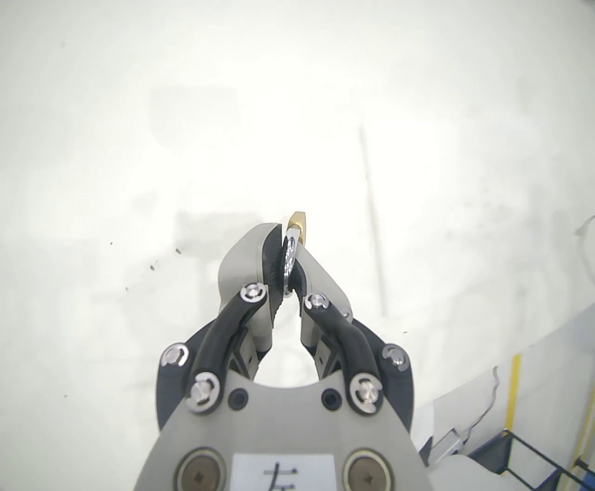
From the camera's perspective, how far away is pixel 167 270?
0.18 m

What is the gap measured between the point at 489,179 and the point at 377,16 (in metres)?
0.22

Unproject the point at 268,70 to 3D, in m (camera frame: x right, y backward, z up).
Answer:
(-0.017, -0.173, 0.140)

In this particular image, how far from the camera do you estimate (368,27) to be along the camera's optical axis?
18.8 cm

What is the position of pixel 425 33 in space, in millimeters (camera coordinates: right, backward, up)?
(136, -204, 212)

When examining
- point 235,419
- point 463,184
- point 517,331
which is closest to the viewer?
point 235,419

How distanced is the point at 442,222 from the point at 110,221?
0.32m

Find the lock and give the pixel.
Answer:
[298,224]

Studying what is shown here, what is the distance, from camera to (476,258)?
0.27m

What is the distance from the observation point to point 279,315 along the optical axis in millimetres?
210

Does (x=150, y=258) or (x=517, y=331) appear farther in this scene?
(x=517, y=331)

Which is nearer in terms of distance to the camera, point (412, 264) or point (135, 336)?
point (135, 336)

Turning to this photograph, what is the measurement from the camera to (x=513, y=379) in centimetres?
139.3

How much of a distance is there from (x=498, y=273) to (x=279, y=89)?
348mm

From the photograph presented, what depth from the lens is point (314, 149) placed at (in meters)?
0.19

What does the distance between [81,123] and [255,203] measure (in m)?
0.14

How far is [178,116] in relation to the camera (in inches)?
6.39

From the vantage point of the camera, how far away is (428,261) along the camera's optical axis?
0.25 meters
